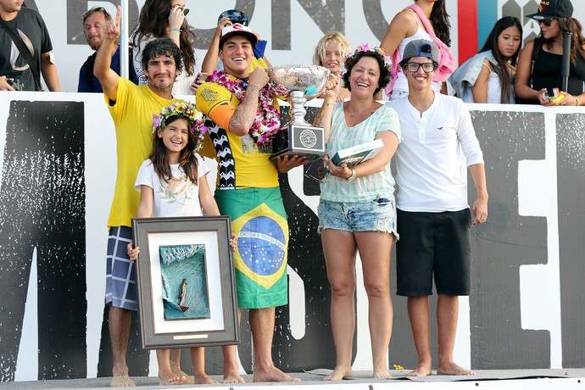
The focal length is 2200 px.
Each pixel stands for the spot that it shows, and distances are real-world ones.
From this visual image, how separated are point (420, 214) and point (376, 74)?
30.5 inches

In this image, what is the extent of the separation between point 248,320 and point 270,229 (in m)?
1.41

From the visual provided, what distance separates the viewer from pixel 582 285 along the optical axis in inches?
516

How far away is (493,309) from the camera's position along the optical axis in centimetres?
1289

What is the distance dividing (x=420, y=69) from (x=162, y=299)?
2.18 metres

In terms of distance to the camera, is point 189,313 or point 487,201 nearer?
point 189,313

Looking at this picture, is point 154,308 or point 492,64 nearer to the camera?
point 154,308

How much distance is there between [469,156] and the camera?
11680mm

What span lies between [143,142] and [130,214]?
1.20 ft

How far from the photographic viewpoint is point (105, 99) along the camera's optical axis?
10797 millimetres

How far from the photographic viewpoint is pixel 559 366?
42.7ft

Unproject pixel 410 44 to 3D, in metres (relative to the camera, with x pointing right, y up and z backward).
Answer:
(0.62, 0.79, -11.52)

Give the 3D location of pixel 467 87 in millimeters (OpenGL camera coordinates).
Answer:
(1106, 678, -13922)

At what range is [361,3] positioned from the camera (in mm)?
16609

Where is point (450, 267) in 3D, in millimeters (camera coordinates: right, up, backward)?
(819, -375, -11406)

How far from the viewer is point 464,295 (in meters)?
11.5

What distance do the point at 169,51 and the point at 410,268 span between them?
67.7 inches

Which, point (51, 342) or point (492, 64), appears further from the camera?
point (492, 64)

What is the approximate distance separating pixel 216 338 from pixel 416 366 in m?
2.36

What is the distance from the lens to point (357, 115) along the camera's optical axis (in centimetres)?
1127

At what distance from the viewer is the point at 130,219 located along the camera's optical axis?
10.4m
